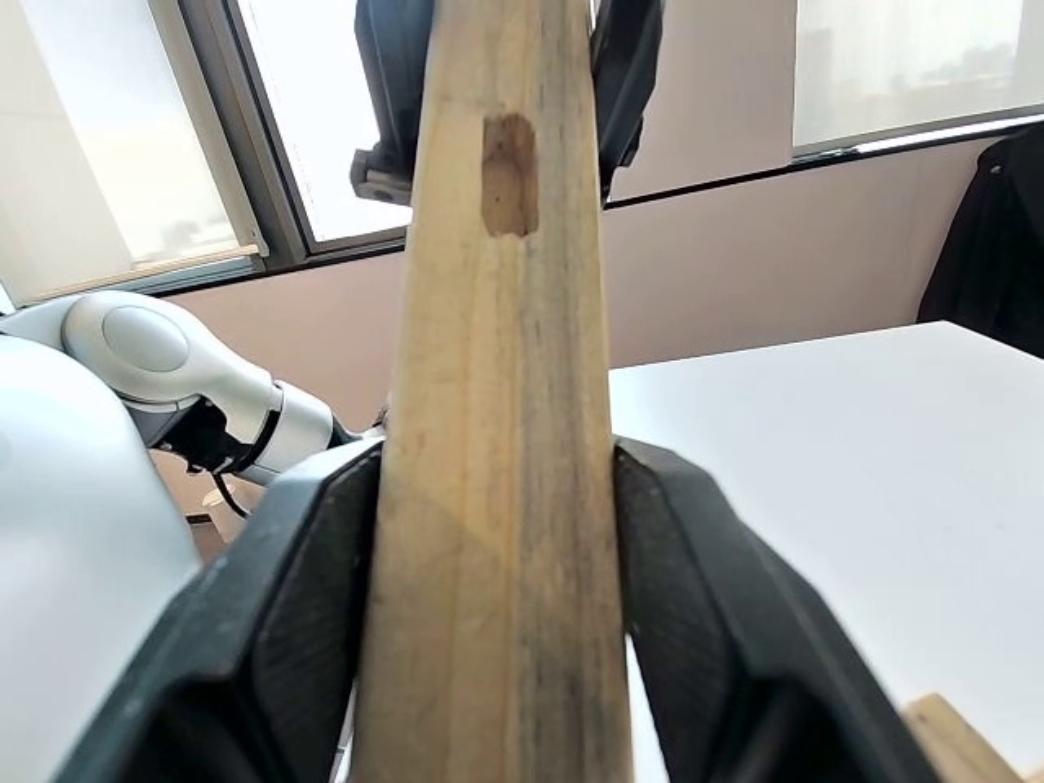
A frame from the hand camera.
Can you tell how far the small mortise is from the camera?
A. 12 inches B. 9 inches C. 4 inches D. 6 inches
C
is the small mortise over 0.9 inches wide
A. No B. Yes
A
